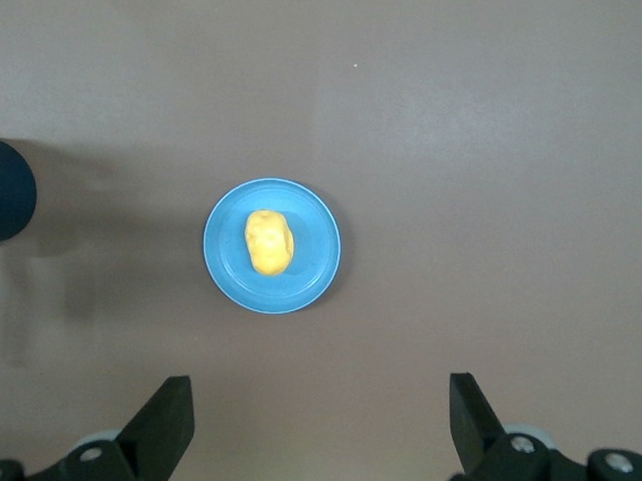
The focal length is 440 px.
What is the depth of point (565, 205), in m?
0.631
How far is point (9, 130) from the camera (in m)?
0.644
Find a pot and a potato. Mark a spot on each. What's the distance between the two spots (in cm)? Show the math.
Pot: pixel (2, 189), depth ≈ 57.5 cm
Potato: pixel (267, 240), depth ≈ 59.3 cm
Gap in the image plane ≈ 35.6 cm
Depth gap = 59.3 − 57.5 = 1.8 cm
Straight-line distance = √(gap in the image plane² + depth gap²) = √(35.6² + 1.8²) = 35.6 cm
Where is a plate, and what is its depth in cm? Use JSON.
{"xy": [315, 266], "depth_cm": 64.7}
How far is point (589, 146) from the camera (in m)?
0.619
